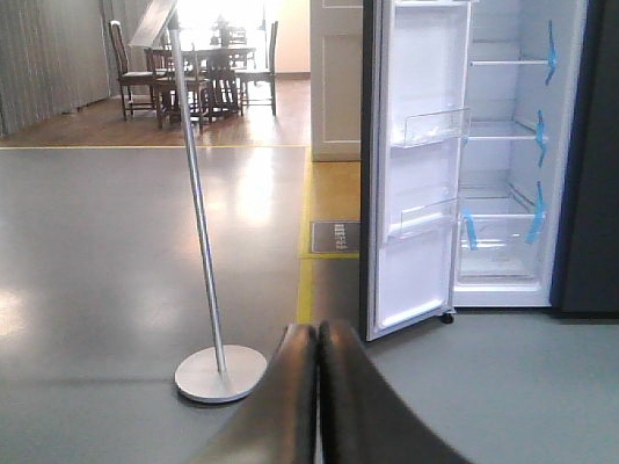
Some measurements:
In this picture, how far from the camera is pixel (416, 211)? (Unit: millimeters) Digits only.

1682

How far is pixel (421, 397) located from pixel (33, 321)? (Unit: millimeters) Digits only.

1351

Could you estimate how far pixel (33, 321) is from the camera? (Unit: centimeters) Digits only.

202.5

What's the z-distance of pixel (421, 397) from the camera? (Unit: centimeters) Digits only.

156.3

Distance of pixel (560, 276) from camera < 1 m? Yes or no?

No.

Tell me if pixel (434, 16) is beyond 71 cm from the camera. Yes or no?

Yes.

